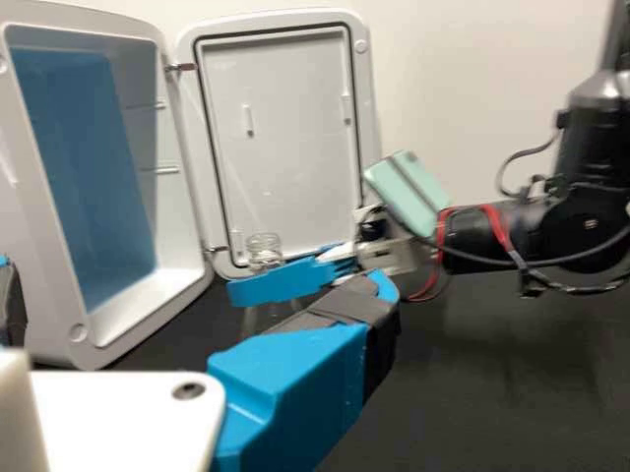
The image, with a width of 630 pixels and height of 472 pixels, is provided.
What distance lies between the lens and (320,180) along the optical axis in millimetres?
662

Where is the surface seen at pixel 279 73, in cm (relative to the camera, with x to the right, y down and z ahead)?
(-4.6, -22.6, 60.7)

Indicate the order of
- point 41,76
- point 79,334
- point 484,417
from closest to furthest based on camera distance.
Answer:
point 484,417 → point 79,334 → point 41,76

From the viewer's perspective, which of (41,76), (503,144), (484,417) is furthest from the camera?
(503,144)

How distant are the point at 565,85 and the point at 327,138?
35.9 cm

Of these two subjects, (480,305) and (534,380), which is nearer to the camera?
(534,380)

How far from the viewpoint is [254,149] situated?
2.087 ft

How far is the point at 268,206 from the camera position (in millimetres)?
667

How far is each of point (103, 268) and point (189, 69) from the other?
12.16 inches

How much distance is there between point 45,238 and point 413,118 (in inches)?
22.15

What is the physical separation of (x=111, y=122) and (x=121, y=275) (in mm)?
217

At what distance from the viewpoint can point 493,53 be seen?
0.67 metres

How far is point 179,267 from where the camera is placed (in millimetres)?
678

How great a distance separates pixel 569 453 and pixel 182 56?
597 mm

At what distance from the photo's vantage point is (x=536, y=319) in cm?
49.6

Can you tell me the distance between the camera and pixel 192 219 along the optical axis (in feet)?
2.12

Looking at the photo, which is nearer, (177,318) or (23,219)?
(23,219)

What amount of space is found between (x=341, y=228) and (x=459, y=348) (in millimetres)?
285

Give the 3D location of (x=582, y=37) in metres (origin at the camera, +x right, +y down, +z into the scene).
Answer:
(0.380, -0.282, 0.631)

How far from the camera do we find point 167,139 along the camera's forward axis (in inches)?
24.19

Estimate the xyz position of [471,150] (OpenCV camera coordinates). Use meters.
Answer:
(0.259, -0.142, 0.725)

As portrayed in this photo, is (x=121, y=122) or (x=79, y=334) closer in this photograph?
(x=79, y=334)

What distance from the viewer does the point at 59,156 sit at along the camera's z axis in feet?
1.91
